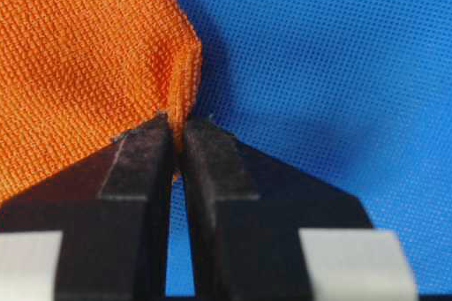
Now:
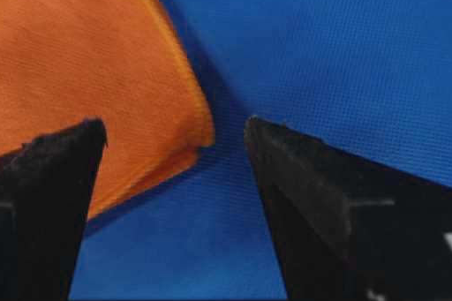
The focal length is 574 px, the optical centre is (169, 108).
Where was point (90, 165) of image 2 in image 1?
on the gripper
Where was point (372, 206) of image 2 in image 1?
on the gripper
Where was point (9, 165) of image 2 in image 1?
on the gripper
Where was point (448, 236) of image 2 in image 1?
on the gripper
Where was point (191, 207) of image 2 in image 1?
out of view
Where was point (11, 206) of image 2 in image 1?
on the gripper
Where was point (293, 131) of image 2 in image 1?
on the gripper
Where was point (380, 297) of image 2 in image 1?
on the gripper
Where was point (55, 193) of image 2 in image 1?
on the gripper
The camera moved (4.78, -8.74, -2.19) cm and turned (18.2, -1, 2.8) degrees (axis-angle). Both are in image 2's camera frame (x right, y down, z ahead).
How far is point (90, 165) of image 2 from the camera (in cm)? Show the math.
In image 1: it moves with the camera, so can't triangulate
Estimated depth ~ 13.7 cm
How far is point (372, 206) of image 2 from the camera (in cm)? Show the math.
In image 1: it moves with the camera, so can't triangulate
Estimated depth ~ 8.6 cm
